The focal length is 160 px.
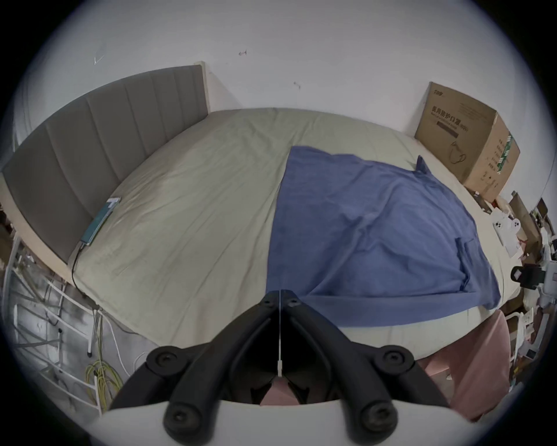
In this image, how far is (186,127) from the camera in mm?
673

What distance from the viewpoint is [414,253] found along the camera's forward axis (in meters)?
0.230

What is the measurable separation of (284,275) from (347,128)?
0.748 metres

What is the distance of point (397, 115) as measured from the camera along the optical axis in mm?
781

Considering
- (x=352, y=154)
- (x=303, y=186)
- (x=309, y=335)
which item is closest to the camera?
(x=309, y=335)

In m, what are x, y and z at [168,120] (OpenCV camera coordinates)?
(-0.488, -0.456, 0.527)

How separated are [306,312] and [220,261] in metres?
0.178

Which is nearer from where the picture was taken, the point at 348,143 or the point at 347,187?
the point at 347,187

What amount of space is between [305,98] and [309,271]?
1045 millimetres

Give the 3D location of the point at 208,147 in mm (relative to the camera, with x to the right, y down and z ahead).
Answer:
(-227, -246, 468)

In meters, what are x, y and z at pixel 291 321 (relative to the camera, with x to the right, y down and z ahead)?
(0.006, 0.051, 0.076)

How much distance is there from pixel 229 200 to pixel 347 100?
3.355 ft

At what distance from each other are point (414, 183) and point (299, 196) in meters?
0.388

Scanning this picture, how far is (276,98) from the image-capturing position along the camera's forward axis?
83.9 centimetres

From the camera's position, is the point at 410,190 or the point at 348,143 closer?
the point at 410,190

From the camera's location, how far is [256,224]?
10.59 inches

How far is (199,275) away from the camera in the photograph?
21.0 centimetres

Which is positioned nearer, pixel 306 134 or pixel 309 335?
pixel 309 335

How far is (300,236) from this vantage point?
0.254 meters

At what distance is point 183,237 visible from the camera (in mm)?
248

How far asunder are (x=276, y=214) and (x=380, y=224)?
0.646 feet

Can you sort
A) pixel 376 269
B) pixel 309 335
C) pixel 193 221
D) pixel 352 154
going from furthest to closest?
pixel 352 154 > pixel 193 221 > pixel 376 269 > pixel 309 335

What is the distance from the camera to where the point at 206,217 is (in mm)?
277
